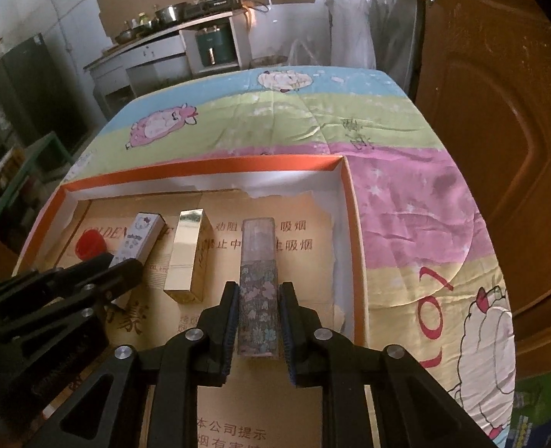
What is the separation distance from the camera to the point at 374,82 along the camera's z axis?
308 millimetres

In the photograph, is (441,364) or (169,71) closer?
(441,364)

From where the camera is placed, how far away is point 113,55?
1.018 meters

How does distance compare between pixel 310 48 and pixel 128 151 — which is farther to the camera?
pixel 310 48

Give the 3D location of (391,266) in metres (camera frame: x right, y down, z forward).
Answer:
(0.074, 0.027, 0.138)

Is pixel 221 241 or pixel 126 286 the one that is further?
pixel 221 241

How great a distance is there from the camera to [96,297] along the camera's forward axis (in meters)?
0.090

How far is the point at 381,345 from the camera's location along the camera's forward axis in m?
0.111

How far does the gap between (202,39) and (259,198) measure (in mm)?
1561

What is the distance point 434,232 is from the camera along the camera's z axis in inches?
5.83

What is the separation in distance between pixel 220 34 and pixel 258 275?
1592 millimetres

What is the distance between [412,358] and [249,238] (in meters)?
0.105

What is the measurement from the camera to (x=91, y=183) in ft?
0.615

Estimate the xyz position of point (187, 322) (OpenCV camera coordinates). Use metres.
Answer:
(-0.051, 0.059, 0.125)

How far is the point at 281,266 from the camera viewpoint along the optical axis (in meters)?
0.141

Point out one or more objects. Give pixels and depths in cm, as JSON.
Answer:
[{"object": "floral bottle", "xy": [258, 291], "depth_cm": 11.5}, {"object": "gold box", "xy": [188, 256], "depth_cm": 13.2}]

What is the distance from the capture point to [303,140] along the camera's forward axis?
0.723 ft

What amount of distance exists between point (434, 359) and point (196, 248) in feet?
0.523
